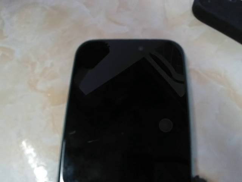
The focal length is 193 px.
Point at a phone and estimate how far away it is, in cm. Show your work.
Position in the image: (127, 114)
Endpoints: (66, 110), (189, 110)
Apparent size = 189 - 66 = 123 px
Physical size ≈ 7.1 cm
Depth = focal length × physical size / apparent size = 193 × 7.1 / 123 = 11.1 cm
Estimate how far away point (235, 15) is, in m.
0.137
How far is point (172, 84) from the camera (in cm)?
11.2
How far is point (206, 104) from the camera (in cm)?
11.5
